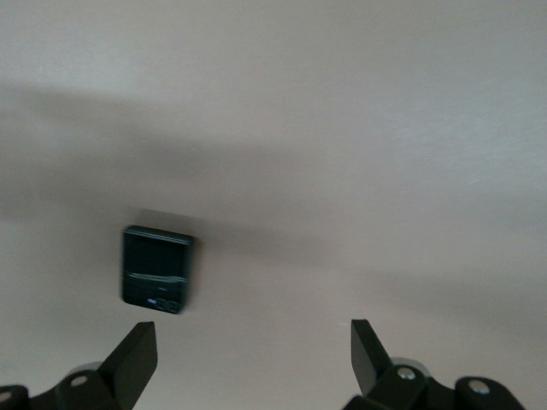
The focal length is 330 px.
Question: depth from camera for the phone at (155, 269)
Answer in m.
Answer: 0.334 m.

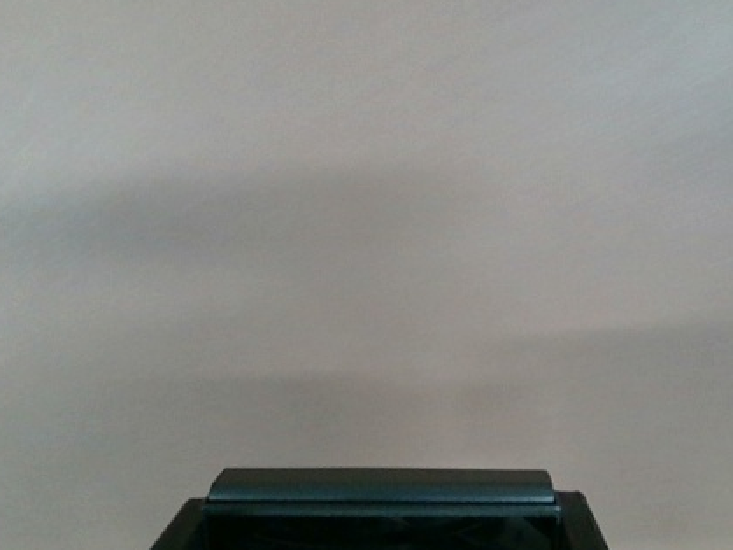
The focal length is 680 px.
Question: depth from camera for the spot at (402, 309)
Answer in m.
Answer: 0.253 m.

